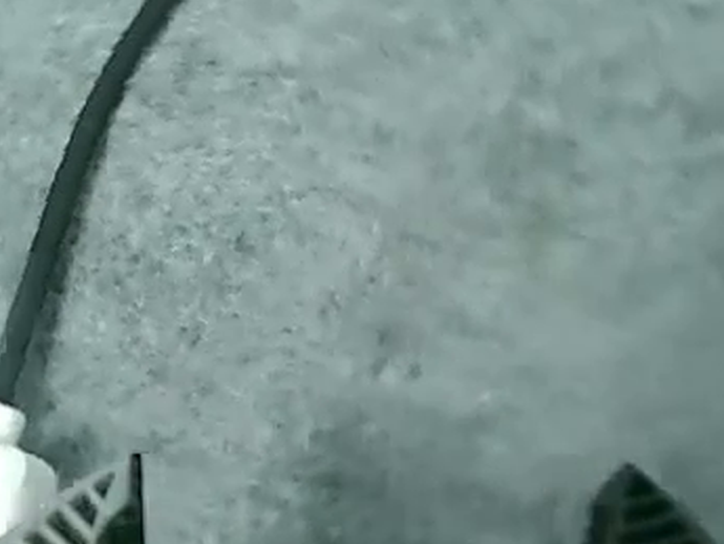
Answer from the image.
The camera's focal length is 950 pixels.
Prompt: i need the depth for the spot at (30,15)
Use centimeters. Digits only.
Response: 20.6

Prompt: i need the depth for the spot at (607,152)
Use centimeters. Digits only.
Response: 19.1

Prompt: i need the depth for the spot at (309,259)
Use centimeters. Digits only.
Response: 18.5

